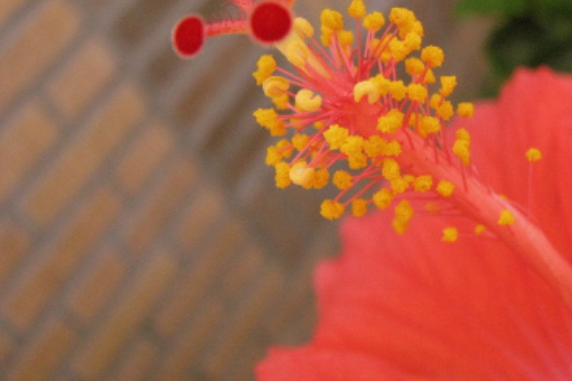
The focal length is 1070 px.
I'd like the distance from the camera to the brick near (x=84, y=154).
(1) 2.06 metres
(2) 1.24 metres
(2) 1.24 metres

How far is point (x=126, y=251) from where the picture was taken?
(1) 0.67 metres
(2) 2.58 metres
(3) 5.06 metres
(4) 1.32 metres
(4) 1.32 metres

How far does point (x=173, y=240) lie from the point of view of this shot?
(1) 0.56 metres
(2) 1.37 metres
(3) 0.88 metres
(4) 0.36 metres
(2) 1.37 metres

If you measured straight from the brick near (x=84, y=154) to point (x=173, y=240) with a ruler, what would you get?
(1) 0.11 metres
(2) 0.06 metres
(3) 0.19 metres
(3) 0.19 metres

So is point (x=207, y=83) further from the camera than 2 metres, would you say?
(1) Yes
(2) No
(2) No

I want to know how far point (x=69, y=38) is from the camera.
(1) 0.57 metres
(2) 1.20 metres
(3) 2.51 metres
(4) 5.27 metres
(2) 1.20 metres

